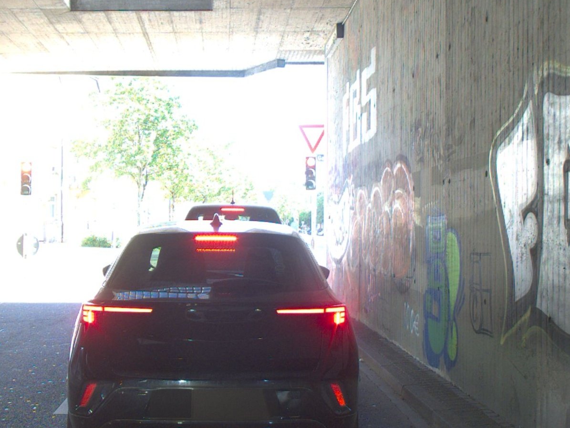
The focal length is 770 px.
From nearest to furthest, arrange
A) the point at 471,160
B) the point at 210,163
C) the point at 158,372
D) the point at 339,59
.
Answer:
the point at 158,372 → the point at 471,160 → the point at 339,59 → the point at 210,163

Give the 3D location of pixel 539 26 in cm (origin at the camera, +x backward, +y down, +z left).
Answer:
(-548, -125, -178)

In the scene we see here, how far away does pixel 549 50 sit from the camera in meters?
5.32

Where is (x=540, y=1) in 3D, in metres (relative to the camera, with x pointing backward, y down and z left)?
(-5.46, -1.40, -1.78)

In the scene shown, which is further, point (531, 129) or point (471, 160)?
point (471, 160)

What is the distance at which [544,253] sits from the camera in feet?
17.7

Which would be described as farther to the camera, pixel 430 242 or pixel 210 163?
pixel 210 163

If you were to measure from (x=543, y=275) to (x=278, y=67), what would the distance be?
39.0 ft

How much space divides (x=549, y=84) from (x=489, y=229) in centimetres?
143

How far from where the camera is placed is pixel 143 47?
15.0m

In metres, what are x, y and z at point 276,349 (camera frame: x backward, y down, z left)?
(-4.23, 0.71, 0.04)

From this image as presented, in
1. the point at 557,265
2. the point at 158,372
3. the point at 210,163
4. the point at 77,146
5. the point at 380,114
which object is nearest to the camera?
the point at 158,372

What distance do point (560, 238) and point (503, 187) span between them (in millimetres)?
1167

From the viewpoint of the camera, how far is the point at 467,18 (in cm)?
702

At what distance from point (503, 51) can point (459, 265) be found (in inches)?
77.7

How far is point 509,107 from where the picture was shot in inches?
242

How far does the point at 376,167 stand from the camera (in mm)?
10982

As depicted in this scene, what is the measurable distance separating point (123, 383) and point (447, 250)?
14.2 feet

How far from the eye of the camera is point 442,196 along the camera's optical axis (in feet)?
25.5

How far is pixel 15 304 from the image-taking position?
14.4 metres

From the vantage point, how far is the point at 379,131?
424 inches

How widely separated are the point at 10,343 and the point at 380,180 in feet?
17.4
